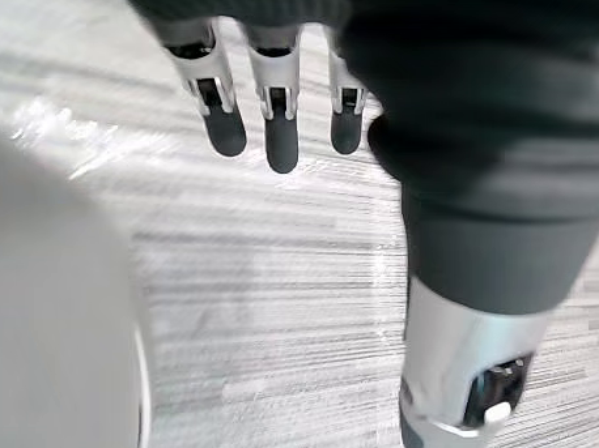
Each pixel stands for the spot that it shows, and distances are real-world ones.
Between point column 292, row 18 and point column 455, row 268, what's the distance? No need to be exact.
60 mm

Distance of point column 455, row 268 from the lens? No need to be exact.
64 mm

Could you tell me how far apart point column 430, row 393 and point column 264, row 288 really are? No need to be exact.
512 mm

